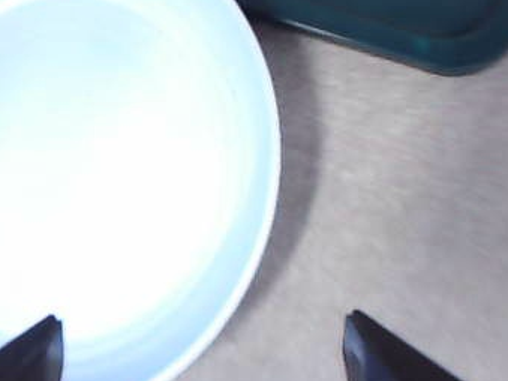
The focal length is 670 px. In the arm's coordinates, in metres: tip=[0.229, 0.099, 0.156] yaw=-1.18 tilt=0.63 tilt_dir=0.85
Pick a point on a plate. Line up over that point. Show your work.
Plate: pixel (42, 152)
Spot straight below the gripper: (313, 316)
Error right in the image ≈ -0.112 m
Error up in the image ≈ 0.067 m
Image right, in the arm's axes = (cos(yaw), sin(yaw)) = (cos(-1.18), sin(-1.18)) = (0.381, -0.925)
Image up, in the arm's axes = (-sin(yaw), cos(yaw)) = (0.925, 0.381)
Move = error right * image right + error up * image up = -0.112 * (0.381, -0.925) + 0.067 * (0.925, 0.381) = (0.019, 0.129) m
Goal = tip + move = (0.229, 0.099) + (0.019, 0.129) = (0.248, 0.228) m
Distance to move = sqrt(0.019^2 + 0.129^2) = 0.130 m
Already lined up (within 0.02 m)? 0.130 >= 0.02, so no
